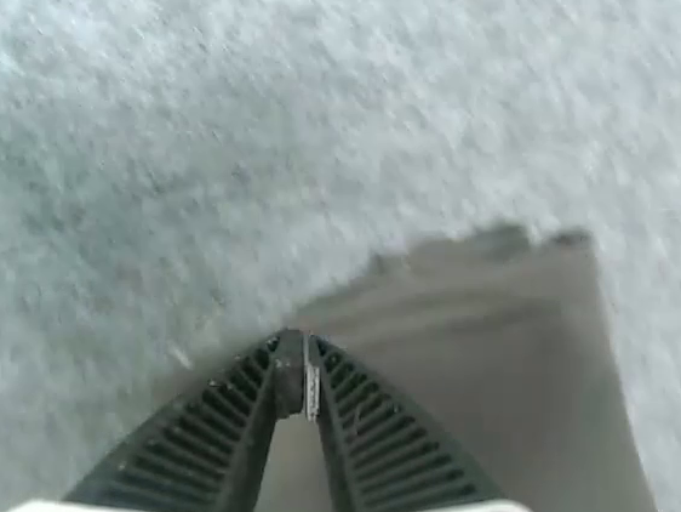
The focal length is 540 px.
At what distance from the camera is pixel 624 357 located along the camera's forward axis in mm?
230

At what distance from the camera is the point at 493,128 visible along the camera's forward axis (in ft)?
0.74

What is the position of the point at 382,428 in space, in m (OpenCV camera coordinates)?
(0.007, 0.031, 0.098)

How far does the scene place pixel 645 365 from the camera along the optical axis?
0.760ft

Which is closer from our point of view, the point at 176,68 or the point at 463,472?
the point at 463,472

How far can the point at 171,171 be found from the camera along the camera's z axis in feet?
0.65

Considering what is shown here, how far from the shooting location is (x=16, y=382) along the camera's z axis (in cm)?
18.3

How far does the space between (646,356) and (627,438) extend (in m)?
0.04

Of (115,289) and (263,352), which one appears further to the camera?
(115,289)

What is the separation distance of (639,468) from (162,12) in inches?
10.25

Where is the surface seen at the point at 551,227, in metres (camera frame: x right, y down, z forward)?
(0.088, -0.012, 0.228)

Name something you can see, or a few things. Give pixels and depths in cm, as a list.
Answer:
- dull olive cloth (486, 391): 20.5 cm

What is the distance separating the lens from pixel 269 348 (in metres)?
0.13

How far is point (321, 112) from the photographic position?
21.1cm

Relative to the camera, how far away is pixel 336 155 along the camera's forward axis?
0.693 ft

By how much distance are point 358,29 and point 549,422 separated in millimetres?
170

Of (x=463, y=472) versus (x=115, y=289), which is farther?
(x=115, y=289)

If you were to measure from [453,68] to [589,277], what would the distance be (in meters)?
0.10
